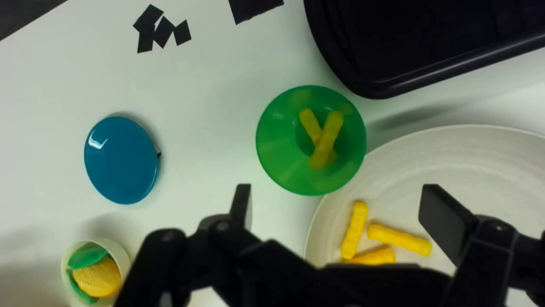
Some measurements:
Question: How far from the camera would you say the black tray @ (374, 81) is?
a. 25 centimetres
b. 14 centimetres
c. 8 centimetres
Answer: a.

Question: the blue lid @ (121, 160) how wide
a. 40 centimetres
b. 20 centimetres
c. 10 centimetres
d. 5 centimetres
Answer: c.

Question: Which is farther out, the small pale cup @ (121, 251) or the green cup @ (273, 158)?
a. the green cup
b. the small pale cup
Answer: b.

Question: Please report the distance between the lens and the plate @ (468, 149).
a. 13 centimetres
b. 25 centimetres
Answer: b.

Question: How far does the camera sit from the blue lid @ (121, 160)?
a. 18 centimetres
b. 66 centimetres
c. 35 centimetres
d. 127 centimetres
Answer: c.

